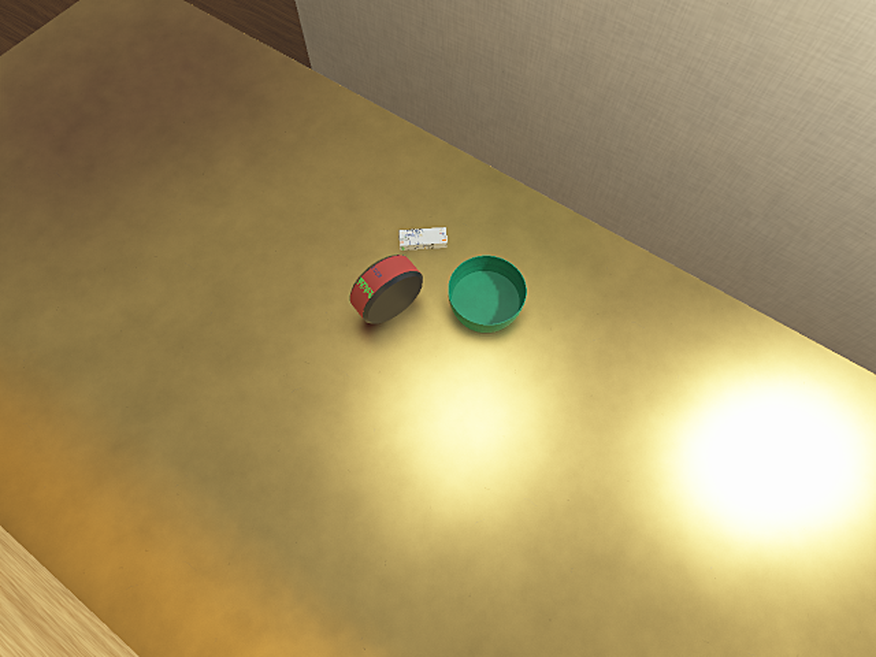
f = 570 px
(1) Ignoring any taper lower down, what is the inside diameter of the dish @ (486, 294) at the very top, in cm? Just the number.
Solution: 9
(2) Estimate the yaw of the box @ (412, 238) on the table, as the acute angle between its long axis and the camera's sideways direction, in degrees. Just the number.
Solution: 4
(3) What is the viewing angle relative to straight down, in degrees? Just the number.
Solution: 24
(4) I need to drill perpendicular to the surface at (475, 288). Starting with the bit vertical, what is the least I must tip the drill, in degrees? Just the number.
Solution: 0
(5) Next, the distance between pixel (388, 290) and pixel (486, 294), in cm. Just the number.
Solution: 14
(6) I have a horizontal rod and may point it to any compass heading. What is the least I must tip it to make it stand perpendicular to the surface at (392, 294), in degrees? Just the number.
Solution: 1
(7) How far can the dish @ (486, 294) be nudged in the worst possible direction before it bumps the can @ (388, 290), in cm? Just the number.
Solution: 3
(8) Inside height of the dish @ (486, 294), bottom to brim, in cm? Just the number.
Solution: 3
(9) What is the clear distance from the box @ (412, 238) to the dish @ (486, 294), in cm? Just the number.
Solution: 5
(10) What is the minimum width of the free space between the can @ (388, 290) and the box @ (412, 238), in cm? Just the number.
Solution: 5
